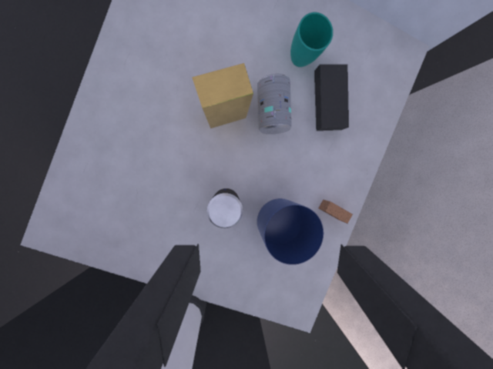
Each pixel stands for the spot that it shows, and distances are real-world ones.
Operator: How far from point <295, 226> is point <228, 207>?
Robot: Approximately 0.222 m.
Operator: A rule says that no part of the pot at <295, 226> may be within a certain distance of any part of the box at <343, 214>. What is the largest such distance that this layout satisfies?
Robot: Approximately 0.048 m.
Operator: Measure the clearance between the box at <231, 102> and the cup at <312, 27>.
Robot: Approximately 0.145 m.
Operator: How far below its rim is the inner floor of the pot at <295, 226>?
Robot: Approximately 0.099 m.
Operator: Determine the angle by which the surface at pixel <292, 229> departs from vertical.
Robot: Approximately 90 degrees.
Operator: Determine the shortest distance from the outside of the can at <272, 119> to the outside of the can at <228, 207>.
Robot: Approximately 0.152 m.
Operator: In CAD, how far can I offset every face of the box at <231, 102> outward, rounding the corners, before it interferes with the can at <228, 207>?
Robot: Approximately 0.149 m.
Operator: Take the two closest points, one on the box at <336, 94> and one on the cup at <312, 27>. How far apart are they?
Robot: Approximately 0.014 m.
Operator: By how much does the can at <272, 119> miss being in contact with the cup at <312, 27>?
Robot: Approximately 0.054 m.
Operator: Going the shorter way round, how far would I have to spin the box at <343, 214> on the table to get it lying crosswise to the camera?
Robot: Approximately 29 degrees.
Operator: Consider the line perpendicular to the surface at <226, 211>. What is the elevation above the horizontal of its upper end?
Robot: Approximately 90 degrees.
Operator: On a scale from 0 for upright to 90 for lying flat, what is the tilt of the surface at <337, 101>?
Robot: Approximately 90 degrees.
